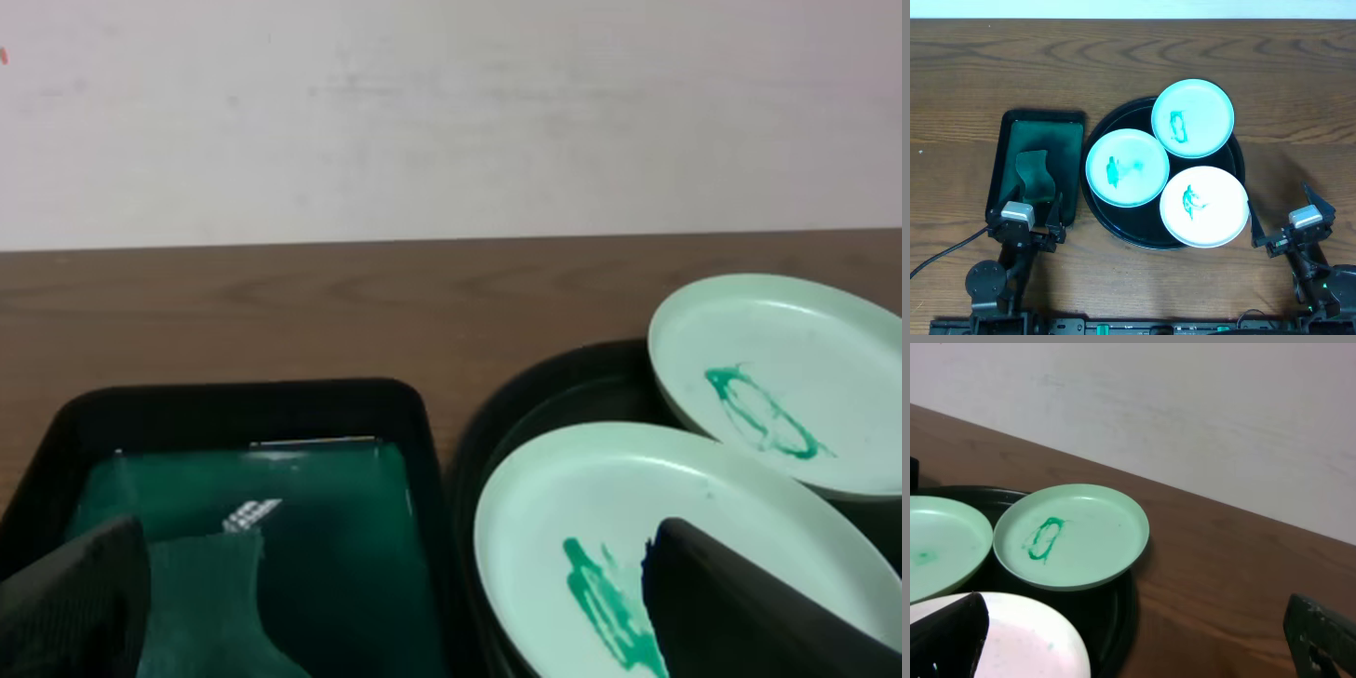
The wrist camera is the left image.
Sideways adjustment for the back plate @ x=818, y=380?

Just about 26.9 cm to the right.

Estimate how much forward motion is left before the fingertips draw even with the back plate @ x=818, y=380.

27.7 cm forward.

